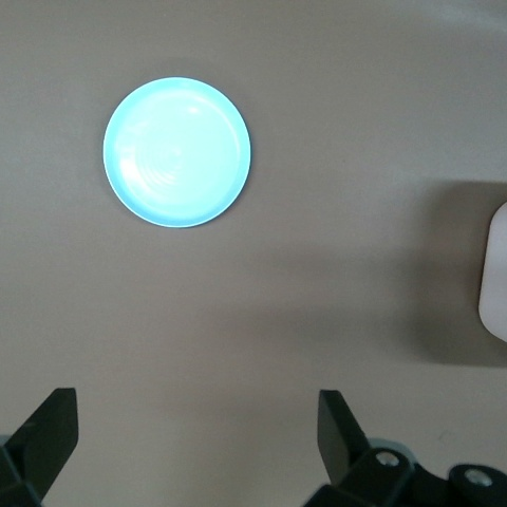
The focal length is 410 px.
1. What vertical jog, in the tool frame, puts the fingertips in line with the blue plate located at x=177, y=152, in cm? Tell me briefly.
Move the gripper 16.6 centimeters up.
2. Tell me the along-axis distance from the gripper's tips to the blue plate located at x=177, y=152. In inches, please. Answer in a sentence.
The fingertips would come level with the blue plate located at x=177, y=152 after a forward move of 15.0 inches.
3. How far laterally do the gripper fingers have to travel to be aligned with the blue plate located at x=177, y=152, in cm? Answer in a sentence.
The sideways correction needed to align the end effector with the blue plate located at x=177, y=152 is 4.9 centimeters to the left.
